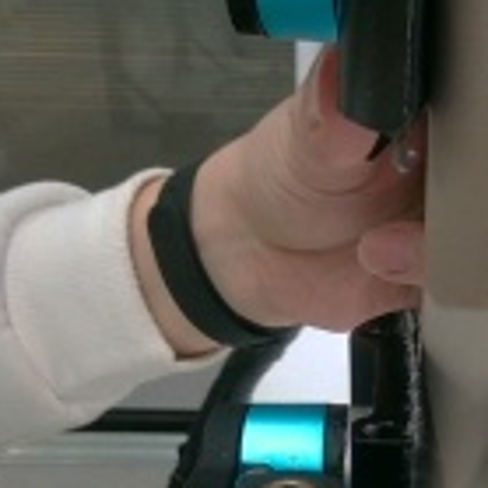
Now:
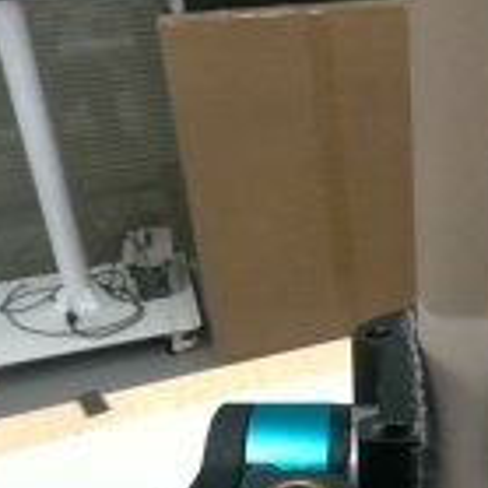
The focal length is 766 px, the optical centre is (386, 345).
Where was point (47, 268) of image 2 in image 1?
hidden
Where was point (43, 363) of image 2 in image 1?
hidden
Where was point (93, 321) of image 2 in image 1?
hidden
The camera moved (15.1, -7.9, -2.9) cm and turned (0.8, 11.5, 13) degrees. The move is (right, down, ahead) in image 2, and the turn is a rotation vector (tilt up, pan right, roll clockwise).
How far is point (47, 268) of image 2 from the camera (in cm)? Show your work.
Match in image 1: hidden, so can't triangulate
Estimated depth ≈ 256.0 cm
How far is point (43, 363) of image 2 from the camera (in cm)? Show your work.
Match in image 1: hidden, so can't triangulate
Estimated depth ≈ 216.2 cm
